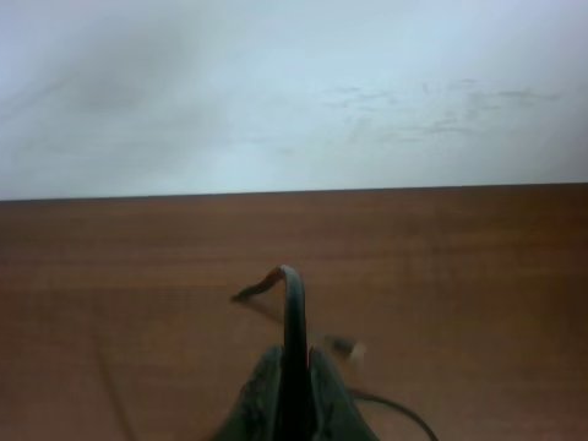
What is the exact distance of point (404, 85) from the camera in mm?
436

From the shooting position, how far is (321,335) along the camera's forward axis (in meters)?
0.523

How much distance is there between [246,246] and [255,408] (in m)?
0.529

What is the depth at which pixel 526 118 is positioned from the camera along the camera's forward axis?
0.482 m

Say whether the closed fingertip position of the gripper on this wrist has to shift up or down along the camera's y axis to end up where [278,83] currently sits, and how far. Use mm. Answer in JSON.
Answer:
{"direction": "up", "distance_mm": 184}

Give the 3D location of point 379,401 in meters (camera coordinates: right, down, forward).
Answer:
(0.104, 0.220, 0.481)

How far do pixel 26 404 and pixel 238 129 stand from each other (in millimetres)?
439

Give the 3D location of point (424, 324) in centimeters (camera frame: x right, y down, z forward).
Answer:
(17.2, 13.6, 52.0)

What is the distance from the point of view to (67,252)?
602 millimetres

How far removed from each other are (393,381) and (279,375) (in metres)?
0.466

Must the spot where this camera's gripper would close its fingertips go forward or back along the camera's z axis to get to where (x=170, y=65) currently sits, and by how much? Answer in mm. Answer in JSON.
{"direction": "forward", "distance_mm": 318}

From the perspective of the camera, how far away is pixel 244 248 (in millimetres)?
588

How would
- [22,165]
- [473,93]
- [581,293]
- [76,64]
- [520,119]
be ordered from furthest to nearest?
[22,165] > [581,293] > [520,119] > [473,93] > [76,64]

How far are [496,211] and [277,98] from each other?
0.373 m

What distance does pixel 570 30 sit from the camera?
0.372 metres

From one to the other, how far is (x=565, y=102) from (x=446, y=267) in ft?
0.822

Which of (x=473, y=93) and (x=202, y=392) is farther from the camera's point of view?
(x=202, y=392)

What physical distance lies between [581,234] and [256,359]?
494 millimetres

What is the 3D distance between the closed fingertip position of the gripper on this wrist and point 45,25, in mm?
422

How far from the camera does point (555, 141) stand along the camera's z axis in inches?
20.58

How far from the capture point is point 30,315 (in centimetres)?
56.0

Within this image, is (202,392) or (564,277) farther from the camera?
(564,277)

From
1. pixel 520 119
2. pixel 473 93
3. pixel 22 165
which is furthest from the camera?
pixel 22 165

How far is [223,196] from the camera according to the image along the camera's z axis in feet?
2.074

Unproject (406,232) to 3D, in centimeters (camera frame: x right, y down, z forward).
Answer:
(16.6, 1.7, 58.4)

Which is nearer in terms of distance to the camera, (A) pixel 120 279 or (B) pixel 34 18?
(B) pixel 34 18

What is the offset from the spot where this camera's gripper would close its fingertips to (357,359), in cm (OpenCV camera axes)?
(7.9, 14.3, 41.0)
